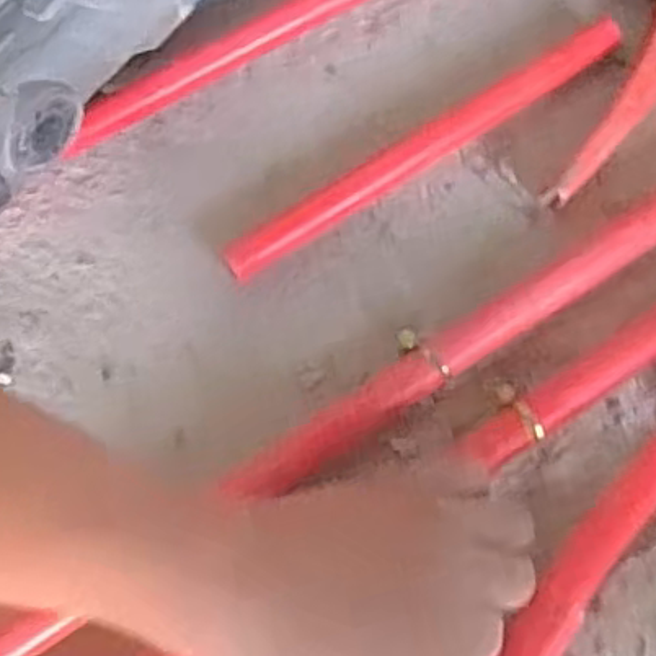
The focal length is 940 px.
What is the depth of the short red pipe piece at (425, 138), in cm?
48.8
